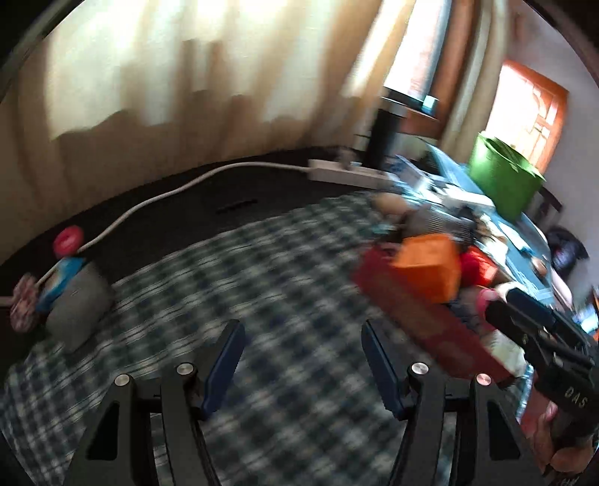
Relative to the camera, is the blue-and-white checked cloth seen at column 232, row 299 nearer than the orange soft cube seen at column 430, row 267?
no
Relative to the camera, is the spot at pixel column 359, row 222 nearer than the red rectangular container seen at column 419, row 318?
no
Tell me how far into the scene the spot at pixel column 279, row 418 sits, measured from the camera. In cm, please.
15.5 centimeters
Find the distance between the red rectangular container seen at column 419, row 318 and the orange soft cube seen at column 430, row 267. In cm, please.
5.3 centimeters
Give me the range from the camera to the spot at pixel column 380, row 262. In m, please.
0.220 meters
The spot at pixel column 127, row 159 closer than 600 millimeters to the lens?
yes
